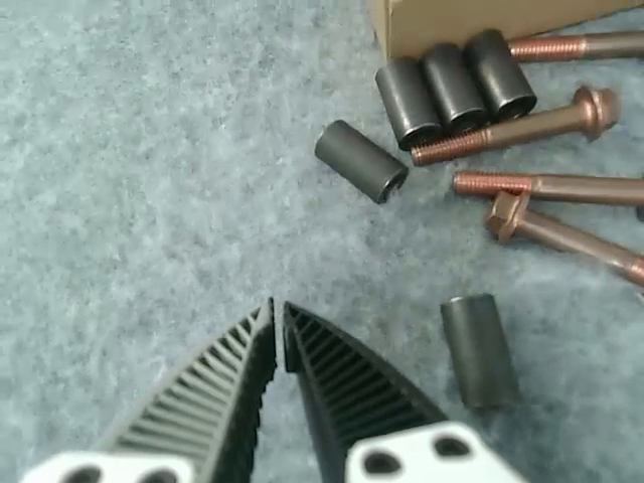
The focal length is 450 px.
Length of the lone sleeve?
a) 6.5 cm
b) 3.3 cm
b

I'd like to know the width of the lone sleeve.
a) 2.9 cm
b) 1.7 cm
b

